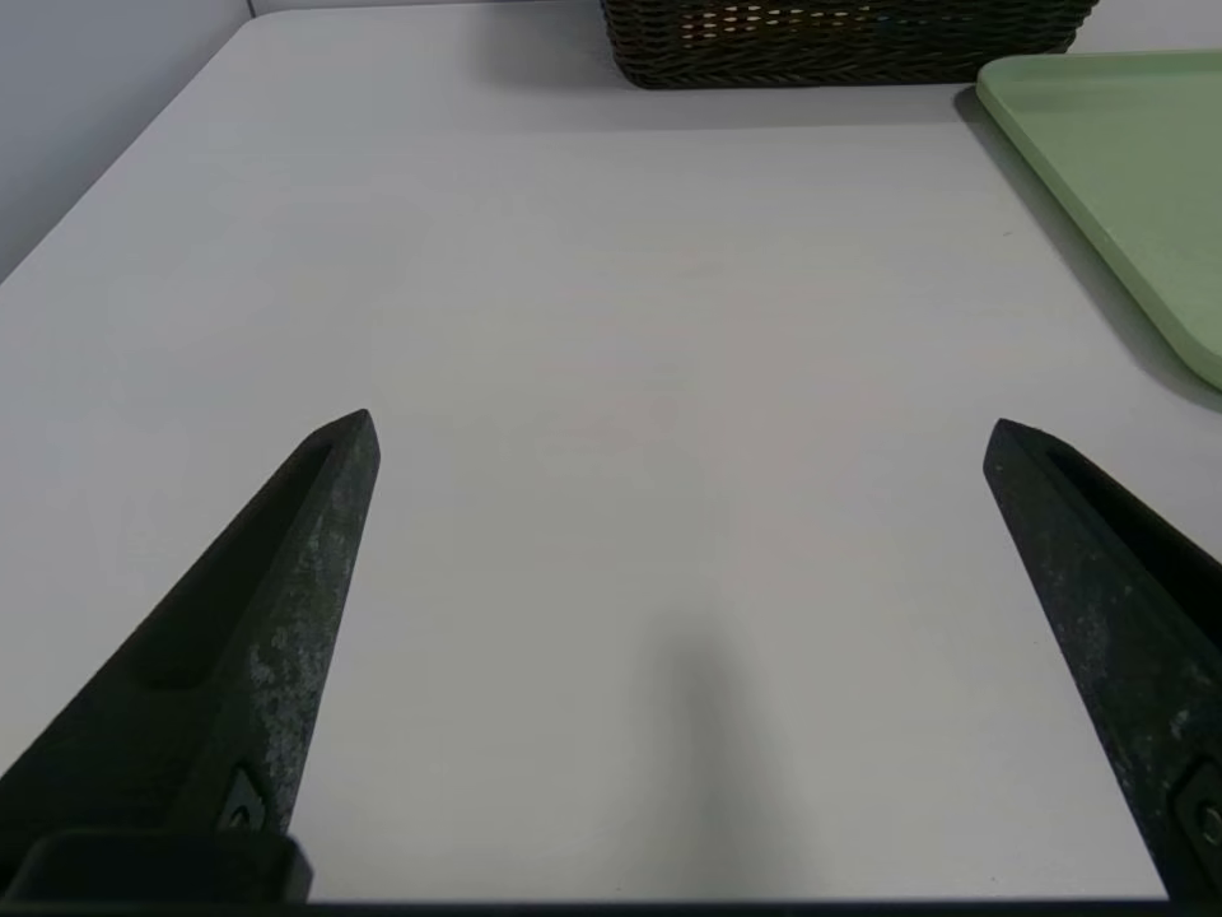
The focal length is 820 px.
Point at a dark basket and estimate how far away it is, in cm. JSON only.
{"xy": [693, 42], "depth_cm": 40.8}
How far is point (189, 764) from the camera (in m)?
0.066
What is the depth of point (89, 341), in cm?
29.3
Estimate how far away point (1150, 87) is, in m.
0.412
